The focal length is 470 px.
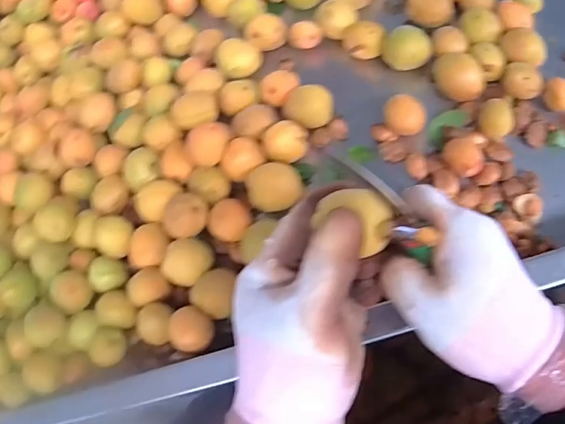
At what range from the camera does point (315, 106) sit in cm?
43.1

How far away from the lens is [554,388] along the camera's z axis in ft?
0.67

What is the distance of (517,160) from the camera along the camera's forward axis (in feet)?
1.27

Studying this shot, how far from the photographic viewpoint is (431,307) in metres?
0.23

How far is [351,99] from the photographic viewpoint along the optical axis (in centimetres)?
53.5

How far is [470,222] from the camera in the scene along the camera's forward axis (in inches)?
9.20

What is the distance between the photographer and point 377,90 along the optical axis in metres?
0.51

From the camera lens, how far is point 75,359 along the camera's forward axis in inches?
15.29

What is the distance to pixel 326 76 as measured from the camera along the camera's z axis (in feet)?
1.68
